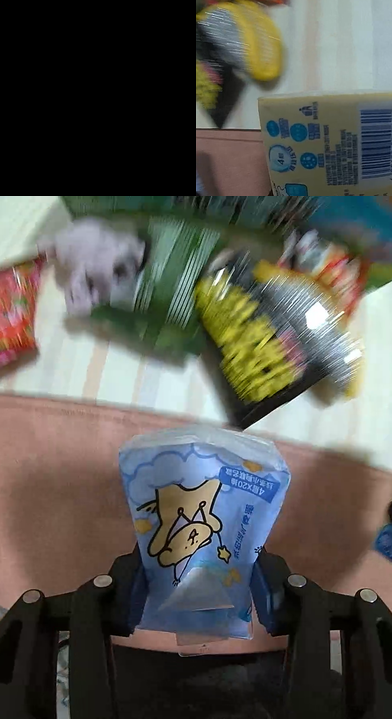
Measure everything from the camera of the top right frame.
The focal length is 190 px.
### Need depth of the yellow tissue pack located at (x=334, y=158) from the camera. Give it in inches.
Around 3.0 in.

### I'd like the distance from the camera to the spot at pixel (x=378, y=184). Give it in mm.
About 71 mm from the camera.

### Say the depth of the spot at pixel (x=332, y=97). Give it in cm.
The depth is 7.3 cm.

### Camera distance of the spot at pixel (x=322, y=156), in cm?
It's roughly 7.6 cm from the lens.

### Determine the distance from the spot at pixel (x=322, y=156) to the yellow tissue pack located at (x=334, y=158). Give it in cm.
About 0.5 cm apart.

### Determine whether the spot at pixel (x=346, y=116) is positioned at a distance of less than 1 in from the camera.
no

